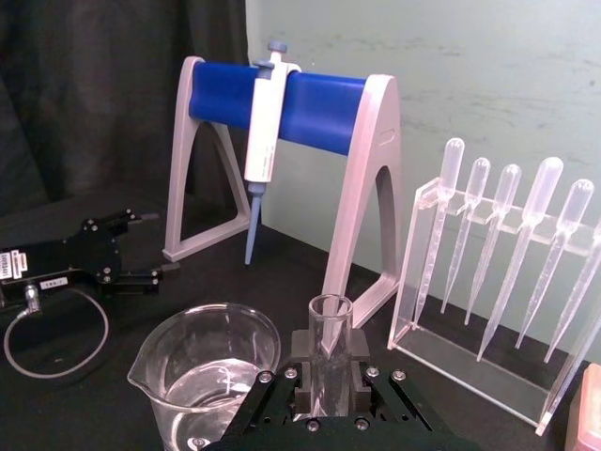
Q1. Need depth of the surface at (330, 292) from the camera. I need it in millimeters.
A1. 365

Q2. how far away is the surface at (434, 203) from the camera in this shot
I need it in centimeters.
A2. 31.5

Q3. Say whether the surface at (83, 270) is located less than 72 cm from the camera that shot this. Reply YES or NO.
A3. YES

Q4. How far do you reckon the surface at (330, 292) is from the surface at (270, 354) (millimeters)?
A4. 116

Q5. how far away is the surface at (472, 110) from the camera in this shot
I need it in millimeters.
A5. 633

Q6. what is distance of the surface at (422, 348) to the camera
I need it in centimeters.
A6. 39.8

